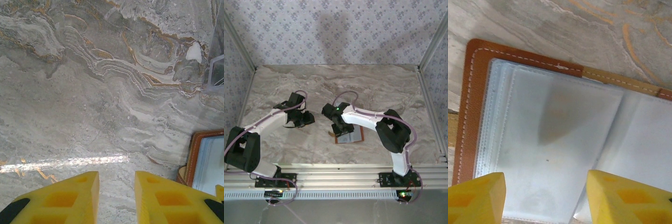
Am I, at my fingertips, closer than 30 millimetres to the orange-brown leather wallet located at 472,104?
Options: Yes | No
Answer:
No
